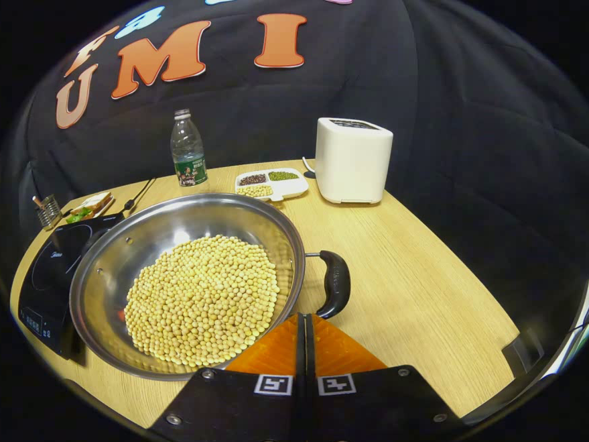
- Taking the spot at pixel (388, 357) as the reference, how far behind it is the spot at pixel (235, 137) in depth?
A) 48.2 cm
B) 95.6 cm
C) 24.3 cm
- A)
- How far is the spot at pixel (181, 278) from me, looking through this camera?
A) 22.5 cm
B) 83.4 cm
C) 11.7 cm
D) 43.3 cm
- A)
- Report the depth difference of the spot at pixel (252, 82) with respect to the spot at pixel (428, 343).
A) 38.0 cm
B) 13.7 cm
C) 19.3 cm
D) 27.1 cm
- A)
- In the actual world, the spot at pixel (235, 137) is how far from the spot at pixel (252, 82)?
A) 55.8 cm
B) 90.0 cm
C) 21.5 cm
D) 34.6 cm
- C)
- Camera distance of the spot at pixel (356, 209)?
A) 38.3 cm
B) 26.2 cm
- A)
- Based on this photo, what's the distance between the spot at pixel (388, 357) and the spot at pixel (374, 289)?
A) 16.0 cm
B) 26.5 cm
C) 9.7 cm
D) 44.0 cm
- C)
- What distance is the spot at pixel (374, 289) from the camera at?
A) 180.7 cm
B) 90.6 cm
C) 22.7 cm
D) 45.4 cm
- C)
